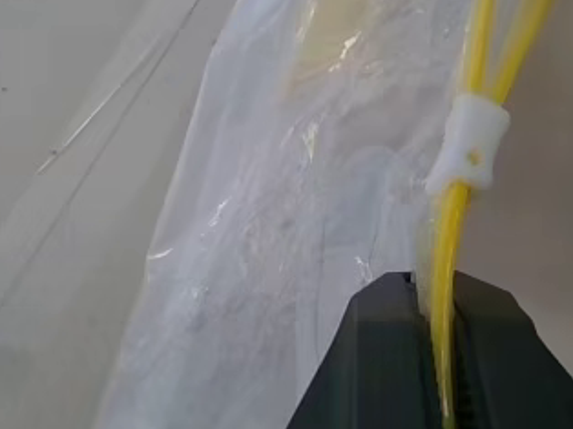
distance camera to the spot at column 453, row 291	7.9 centimetres
distance the spot at column 197, row 333 to the spot at column 433, row 426	14.0 centimetres
the spot at column 462, row 380 camera depth	7.0 centimetres
depth at the spot at column 20, row 344	24.0 centimetres
distance from camera to the spot at column 457, row 302	7.8 centimetres
the spot at column 433, row 426 distance from viewpoint	6.5 centimetres
the spot at column 101, row 313 to the spot at column 453, row 291 dist	16.8 centimetres
